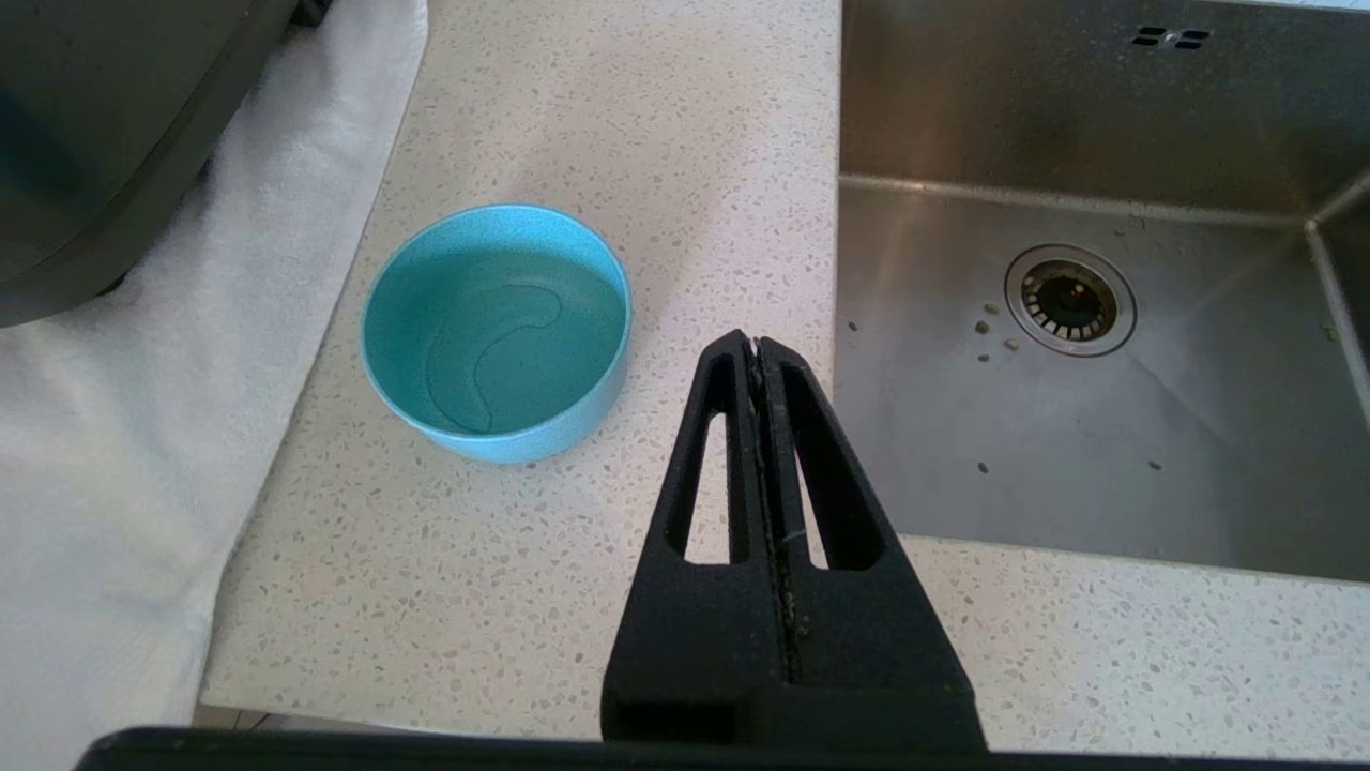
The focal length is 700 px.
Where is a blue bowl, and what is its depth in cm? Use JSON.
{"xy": [497, 328], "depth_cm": 33.9}
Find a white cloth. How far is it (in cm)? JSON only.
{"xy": [108, 481], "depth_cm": 31.1}
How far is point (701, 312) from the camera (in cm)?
35.5
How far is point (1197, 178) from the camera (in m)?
0.646
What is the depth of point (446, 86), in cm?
41.9
